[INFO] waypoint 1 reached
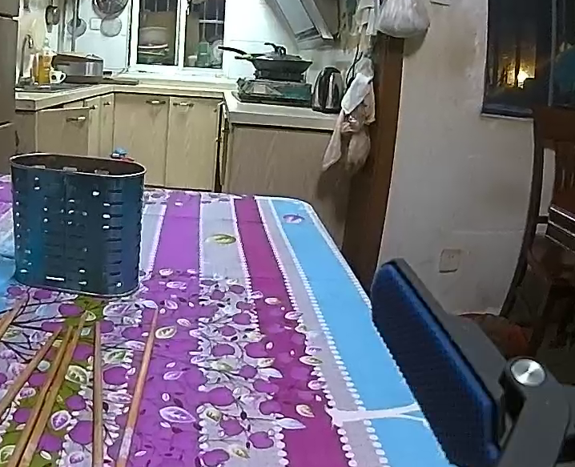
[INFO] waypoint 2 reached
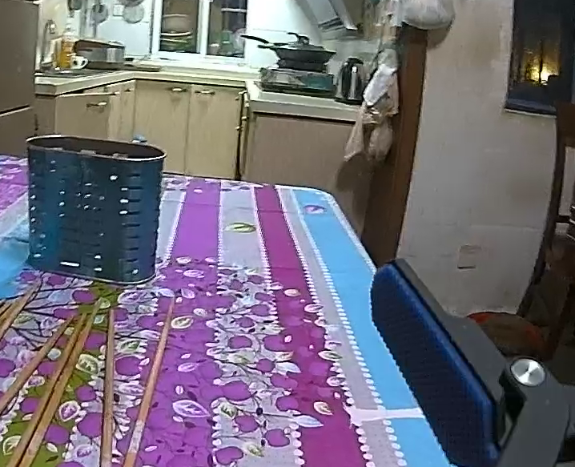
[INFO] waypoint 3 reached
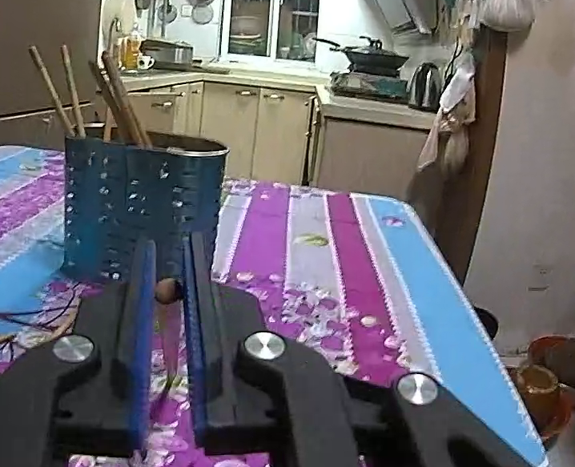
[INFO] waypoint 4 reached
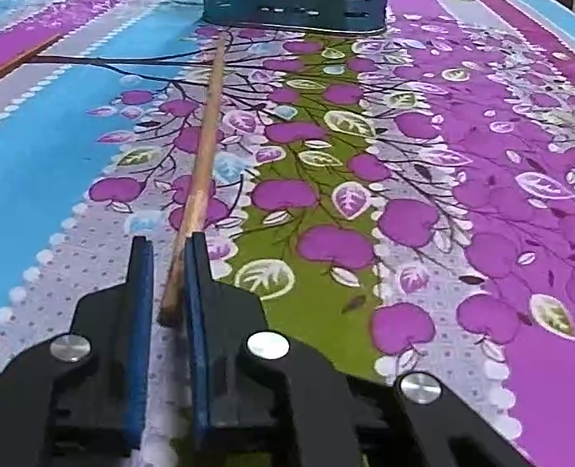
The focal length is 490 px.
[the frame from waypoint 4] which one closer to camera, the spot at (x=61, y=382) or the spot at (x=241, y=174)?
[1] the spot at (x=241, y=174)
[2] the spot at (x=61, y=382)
2
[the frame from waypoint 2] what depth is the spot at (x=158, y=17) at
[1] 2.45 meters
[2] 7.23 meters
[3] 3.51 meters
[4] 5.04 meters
3
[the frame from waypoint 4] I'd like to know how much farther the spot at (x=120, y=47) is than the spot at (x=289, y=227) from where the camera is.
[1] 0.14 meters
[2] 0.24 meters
1
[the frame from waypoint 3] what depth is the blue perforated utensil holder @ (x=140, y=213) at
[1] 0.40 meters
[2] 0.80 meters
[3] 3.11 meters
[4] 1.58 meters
1
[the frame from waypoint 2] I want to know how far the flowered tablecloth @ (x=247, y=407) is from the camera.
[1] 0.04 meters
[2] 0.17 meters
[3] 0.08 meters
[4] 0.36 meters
4
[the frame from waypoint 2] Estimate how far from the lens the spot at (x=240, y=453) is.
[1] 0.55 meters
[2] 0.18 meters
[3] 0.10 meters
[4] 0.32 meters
4
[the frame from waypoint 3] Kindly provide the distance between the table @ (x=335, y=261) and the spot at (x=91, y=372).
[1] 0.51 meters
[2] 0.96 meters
1
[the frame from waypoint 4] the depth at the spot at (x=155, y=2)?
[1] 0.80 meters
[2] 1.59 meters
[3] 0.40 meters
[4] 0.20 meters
3
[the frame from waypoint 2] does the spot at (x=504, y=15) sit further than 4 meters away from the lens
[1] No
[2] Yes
1
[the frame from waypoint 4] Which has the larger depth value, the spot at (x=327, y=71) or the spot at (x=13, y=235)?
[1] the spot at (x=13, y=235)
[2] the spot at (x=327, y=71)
2
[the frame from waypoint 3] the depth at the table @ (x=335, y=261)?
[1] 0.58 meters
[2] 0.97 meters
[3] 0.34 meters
1
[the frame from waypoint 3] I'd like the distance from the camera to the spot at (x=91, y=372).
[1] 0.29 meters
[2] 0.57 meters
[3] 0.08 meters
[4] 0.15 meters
3
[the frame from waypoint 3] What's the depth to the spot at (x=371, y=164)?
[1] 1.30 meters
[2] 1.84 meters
2
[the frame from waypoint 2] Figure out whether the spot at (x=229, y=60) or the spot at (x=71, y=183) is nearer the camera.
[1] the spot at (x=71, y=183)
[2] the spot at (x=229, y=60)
1
